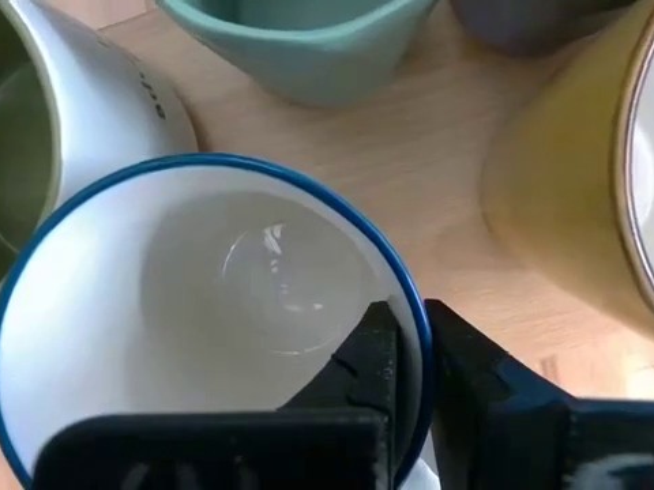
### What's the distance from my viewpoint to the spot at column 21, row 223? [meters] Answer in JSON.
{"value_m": 0.187}

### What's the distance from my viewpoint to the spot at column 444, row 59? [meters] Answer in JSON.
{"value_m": 0.180}

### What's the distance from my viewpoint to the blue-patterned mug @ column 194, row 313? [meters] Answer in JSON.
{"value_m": 0.133}

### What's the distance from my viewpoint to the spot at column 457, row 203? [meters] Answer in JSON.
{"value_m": 0.185}

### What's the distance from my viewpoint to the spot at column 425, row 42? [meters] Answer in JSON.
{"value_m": 0.180}

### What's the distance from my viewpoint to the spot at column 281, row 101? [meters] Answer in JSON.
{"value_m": 0.186}

